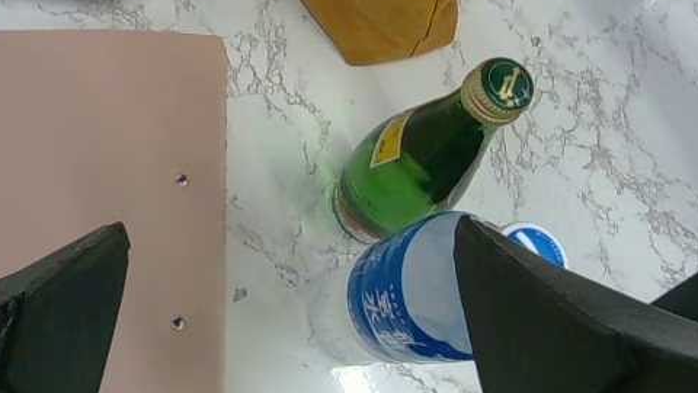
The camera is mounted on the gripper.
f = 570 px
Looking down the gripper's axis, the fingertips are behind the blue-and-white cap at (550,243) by 2.2 cm.
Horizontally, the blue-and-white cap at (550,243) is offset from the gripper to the right.
